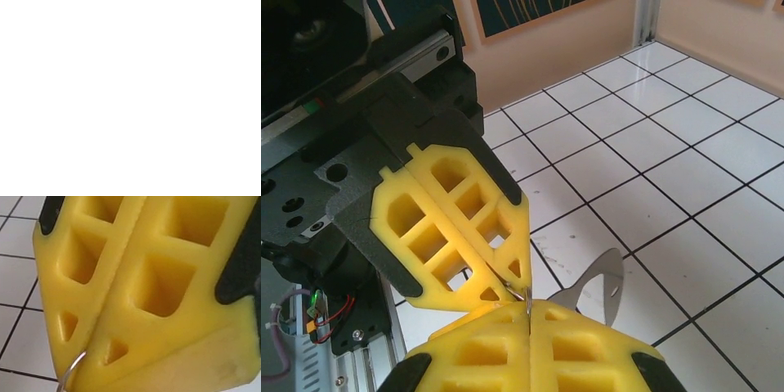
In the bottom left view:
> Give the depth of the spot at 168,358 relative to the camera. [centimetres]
7.2 cm.
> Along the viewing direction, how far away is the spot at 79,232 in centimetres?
8.6 cm.
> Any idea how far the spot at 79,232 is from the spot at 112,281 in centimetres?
1.5 cm.
